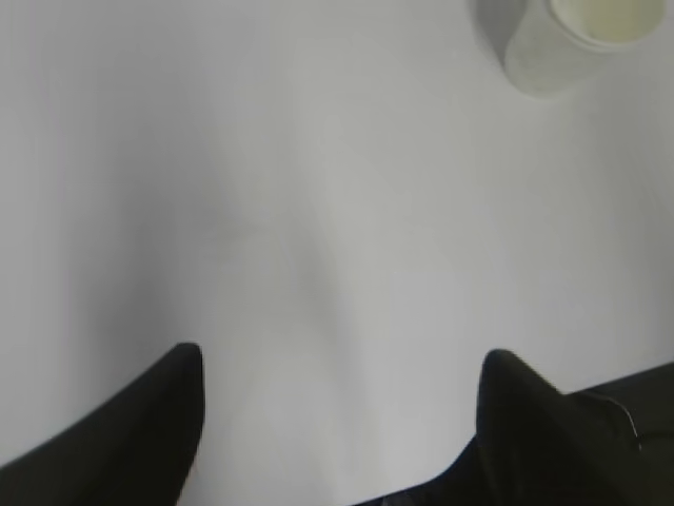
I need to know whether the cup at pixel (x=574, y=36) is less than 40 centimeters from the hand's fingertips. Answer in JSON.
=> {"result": true}
